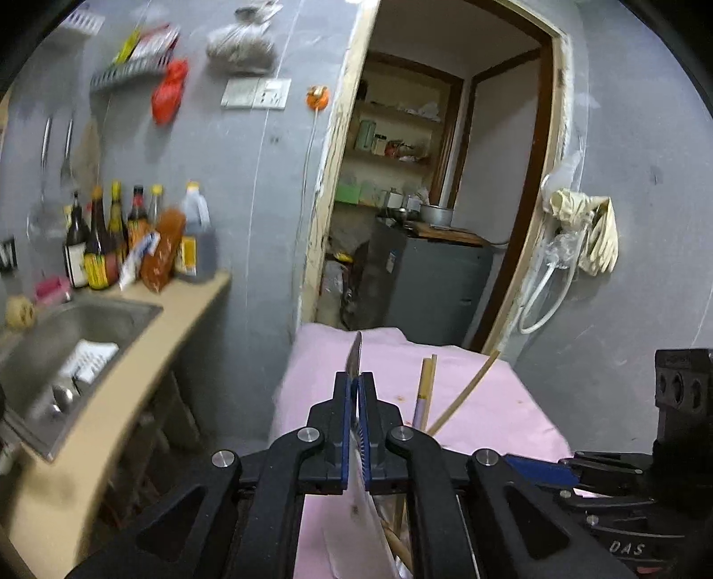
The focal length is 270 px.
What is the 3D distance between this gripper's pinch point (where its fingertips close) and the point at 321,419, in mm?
42

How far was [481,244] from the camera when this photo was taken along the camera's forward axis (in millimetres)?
1175

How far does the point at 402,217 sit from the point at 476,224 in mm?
460

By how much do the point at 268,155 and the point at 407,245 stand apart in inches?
27.06

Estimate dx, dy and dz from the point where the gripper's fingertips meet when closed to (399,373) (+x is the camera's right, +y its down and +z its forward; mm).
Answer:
(83, 75, 339)

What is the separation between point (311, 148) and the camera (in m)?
0.597

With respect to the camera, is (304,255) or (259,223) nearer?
(259,223)

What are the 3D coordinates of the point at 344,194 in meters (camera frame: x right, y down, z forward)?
(-0.053, -0.776, 1.730)

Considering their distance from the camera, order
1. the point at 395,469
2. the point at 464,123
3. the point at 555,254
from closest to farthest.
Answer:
the point at 395,469 < the point at 555,254 < the point at 464,123

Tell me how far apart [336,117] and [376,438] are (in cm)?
72.1

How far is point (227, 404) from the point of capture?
93.1 centimetres

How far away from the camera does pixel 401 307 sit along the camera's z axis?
1.233 metres

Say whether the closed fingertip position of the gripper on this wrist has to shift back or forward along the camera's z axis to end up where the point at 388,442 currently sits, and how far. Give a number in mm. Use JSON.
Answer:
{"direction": "back", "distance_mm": 54}

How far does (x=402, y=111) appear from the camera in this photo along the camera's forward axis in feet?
5.114

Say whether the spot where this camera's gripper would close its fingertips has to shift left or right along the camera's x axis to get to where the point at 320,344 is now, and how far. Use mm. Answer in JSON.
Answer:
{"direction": "left", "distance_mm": 58}

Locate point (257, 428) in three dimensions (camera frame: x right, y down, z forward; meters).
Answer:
(-0.388, 0.484, 1.007)

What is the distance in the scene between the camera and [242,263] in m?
0.710

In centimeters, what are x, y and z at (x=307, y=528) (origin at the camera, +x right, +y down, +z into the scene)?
(-4.6, 22.5, 21.4)

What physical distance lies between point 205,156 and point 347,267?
1.336 m

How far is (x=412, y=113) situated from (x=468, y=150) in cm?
48.9

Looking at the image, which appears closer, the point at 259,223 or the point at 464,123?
the point at 259,223

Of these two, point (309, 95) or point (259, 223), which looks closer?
point (309, 95)

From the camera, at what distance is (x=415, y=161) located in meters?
1.784

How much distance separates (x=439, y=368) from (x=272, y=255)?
509mm

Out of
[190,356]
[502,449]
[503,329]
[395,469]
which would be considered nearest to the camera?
[395,469]

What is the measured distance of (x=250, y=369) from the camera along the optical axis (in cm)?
87.1

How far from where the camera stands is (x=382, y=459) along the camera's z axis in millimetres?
72
